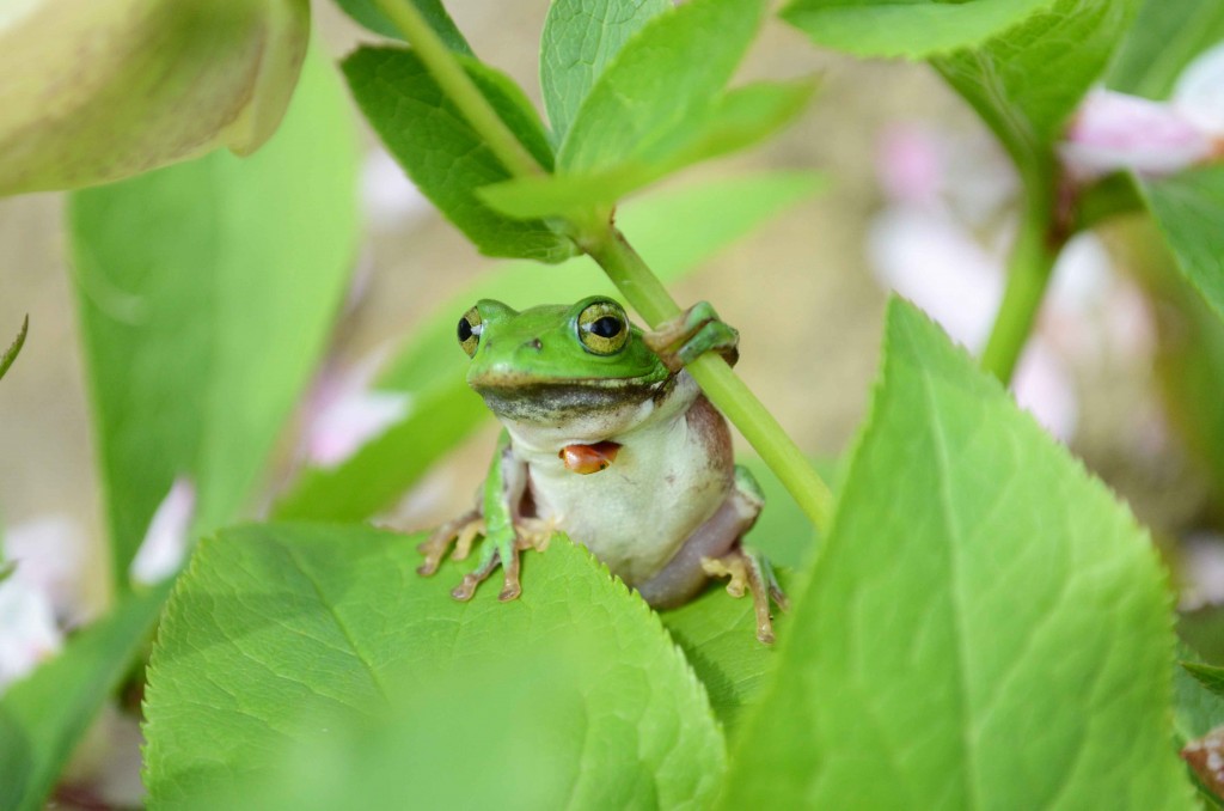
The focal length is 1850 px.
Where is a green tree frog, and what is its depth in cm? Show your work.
Pixel: (609, 455)
Endpoints: (469, 311), (770, 639)
Size in the image = √((770 − 469)² + (639 − 311)²) = 445 px
Real size ≈ 3.7 cm
Depth = focal length × real size / size in the image = 1850 × 3.7 / 445 = 15.4 cm
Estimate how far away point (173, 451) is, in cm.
19.6
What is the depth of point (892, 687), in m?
0.105
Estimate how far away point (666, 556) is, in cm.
15.6
